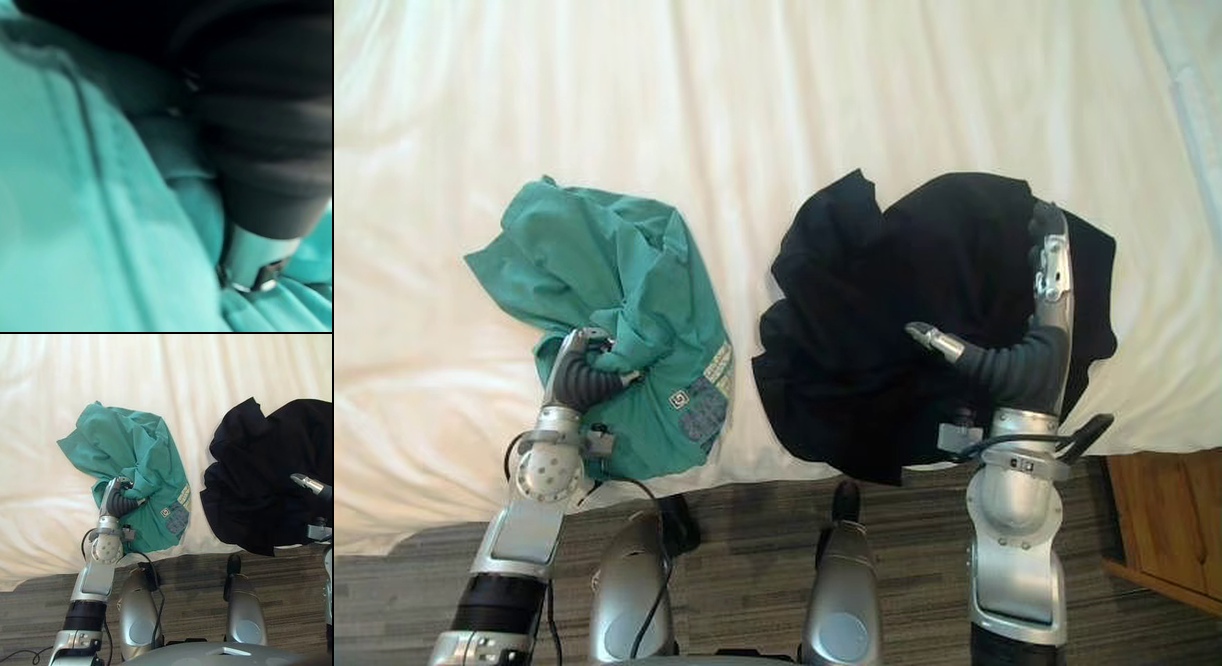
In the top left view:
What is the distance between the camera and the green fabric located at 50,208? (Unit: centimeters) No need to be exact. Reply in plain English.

I'd say 8cm.

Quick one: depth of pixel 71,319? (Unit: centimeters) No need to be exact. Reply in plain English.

It's 7cm away.

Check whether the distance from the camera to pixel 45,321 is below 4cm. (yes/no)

no

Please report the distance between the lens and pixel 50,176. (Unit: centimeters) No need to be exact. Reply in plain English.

The depth is 8cm.

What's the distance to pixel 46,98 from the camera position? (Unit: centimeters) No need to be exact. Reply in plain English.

That's 9cm.

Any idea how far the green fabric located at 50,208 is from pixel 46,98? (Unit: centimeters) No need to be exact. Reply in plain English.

About 5cm, straight-line.

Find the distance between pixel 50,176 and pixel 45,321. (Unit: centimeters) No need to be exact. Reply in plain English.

They're about 5cm apart.

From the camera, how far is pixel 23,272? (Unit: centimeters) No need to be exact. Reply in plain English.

I'd estimate 7cm.

